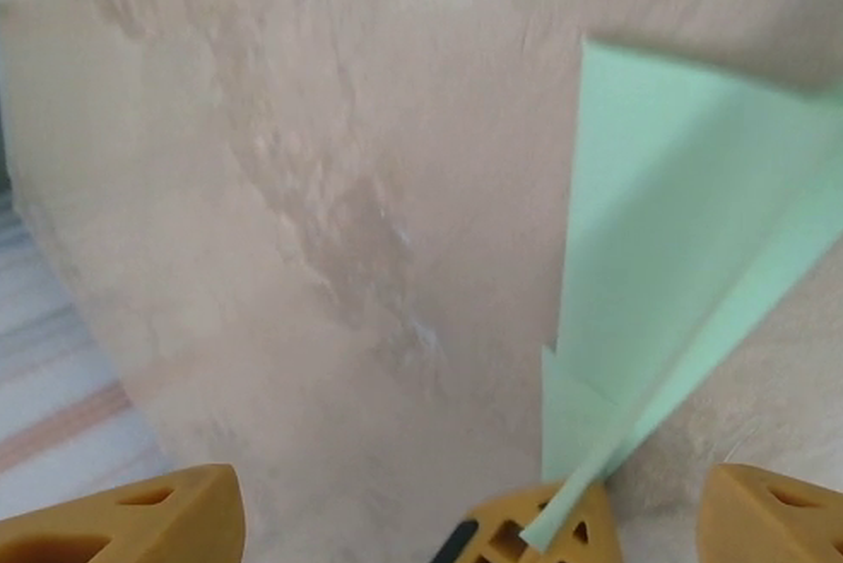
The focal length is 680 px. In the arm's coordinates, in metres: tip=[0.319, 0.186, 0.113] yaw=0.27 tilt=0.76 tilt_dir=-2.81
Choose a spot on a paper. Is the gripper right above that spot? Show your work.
Paper: pixel (719, 180)
Where the gripper would land: (771, 243)
Error right in the picture ~ -0.015 m
Error up in the picture ~ 0.013 m
Picture right, in the arm's axes = (cos(yaw), sin(yaw)) = (cos(0.27), sin(0.27)) = (0.964, 0.267)
Picture up, in the arm's axes = (-sin(yaw), cos(yaw)) = (-0.267, 0.964)
Move = error right * picture right + error up * picture up = -0.015 * (0.964, 0.267) + 0.013 * (-0.267, 0.964) = (-0.018, 0.009) m
Goal = tip + move = (0.319, 0.186) + (-0.018, 0.009) = (0.301, 0.195) m
Length of the move = sqrt((-0.018)**2 + 0.009**2) = 0.02012 m
Lined up (within 0.02 m)? 0.02012 >= 0.02, so no
